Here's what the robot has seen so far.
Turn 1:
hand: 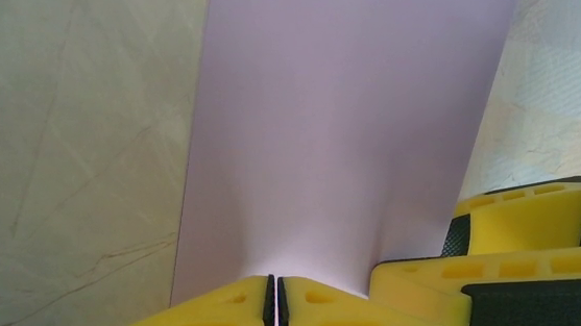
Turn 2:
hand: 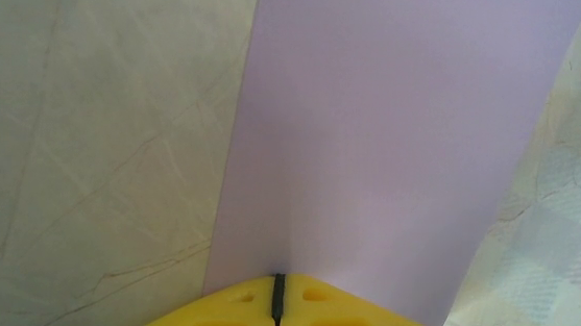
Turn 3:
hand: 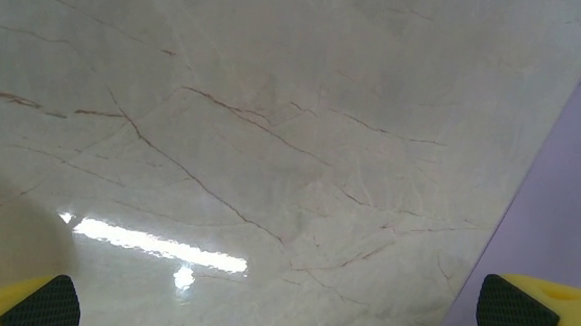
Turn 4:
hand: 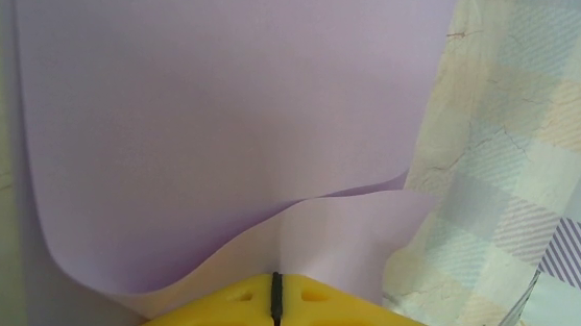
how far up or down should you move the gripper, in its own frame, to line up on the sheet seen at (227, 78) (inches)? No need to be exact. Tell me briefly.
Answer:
Offset is 2 in up.
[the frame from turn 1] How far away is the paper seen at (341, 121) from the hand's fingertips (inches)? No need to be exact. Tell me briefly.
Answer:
Looks like 2 in.
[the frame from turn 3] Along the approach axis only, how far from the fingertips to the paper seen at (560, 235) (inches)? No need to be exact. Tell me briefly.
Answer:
Roughly 3 in ahead of the tips.
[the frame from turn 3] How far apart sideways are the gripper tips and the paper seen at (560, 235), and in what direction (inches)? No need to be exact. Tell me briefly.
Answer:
5 in right, roughly.
